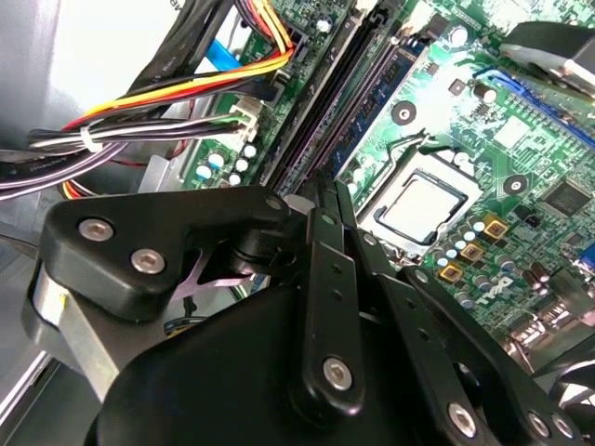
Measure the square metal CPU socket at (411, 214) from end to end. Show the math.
Physical size ≈ 5.4 cm
Edges: (390, 243), (449, 164)
Size in pixels = sqrt((449 - 390)^2 + (243 - 164)^2) = 99 px
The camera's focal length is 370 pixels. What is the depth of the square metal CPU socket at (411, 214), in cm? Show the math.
Distance from the camera = focal length * physical size / size in pixels = 370 * 5.4 / 99 = 20.2 cm
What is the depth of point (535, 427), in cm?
7.9
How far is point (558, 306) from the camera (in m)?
0.232
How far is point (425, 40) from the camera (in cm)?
14.7
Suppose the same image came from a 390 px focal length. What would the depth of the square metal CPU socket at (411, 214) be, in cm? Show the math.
Distance from the camera = focal length * physical size / size in pixels = 390 * 5.4 / 99 = 21.3 cm
